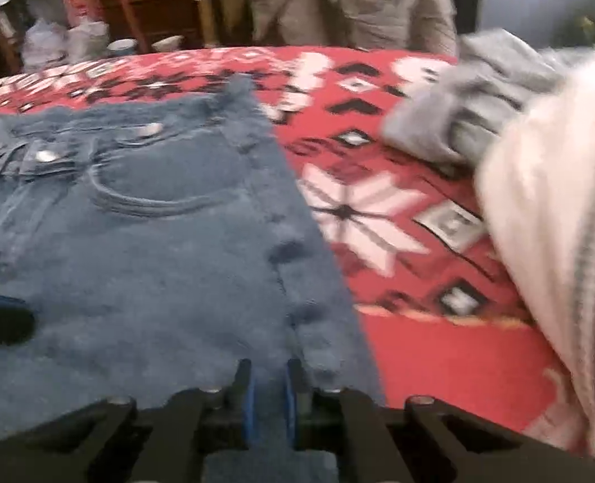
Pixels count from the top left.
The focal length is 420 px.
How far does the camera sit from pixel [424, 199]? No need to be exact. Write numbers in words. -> Twenty-five centimetres.
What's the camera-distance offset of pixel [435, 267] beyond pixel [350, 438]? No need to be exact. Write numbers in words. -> Fourteen centimetres.
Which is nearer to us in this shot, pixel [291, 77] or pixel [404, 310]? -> Pixel [404, 310].
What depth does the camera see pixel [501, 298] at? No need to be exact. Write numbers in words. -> Twenty centimetres.
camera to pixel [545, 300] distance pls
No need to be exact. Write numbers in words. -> Seventeen centimetres.
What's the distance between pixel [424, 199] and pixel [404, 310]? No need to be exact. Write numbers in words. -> Eight centimetres.
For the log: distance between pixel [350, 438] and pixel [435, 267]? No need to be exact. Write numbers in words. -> Sixteen centimetres.
